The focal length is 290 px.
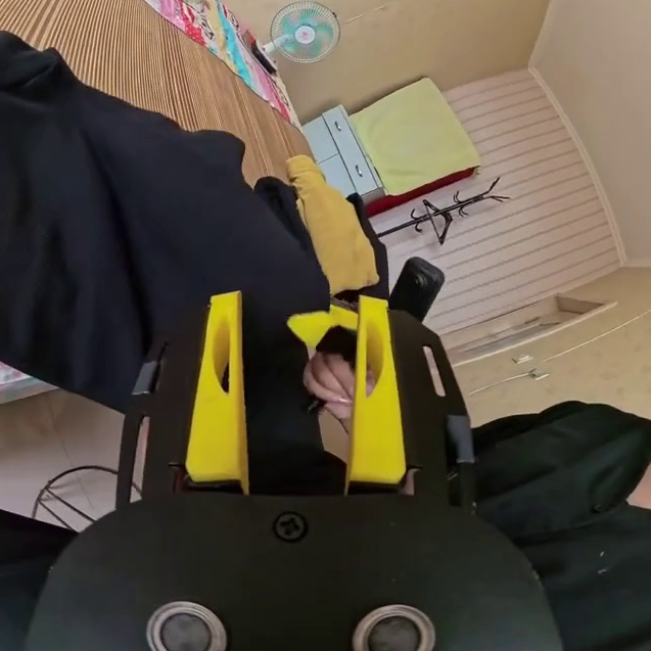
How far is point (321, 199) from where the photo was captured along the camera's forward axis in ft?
2.621

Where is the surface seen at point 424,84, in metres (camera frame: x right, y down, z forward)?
(1.264, -2.870, 2.617)

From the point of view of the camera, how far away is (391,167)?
3053 mm

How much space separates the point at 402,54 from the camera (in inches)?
86.65

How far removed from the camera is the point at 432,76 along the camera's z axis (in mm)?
2572

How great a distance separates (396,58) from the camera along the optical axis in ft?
7.399

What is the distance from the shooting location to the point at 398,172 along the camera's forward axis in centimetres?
304.6

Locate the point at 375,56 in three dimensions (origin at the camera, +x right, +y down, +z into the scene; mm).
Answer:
(590, -2807, 2197)

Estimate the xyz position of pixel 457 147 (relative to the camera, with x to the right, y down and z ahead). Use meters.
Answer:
(1.564, -2.011, 2.751)

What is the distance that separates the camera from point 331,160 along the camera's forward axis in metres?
3.113

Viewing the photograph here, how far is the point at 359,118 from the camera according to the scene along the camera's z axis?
2990 millimetres

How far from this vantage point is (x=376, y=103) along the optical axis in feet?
9.431

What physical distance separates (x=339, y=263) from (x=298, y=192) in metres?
0.244
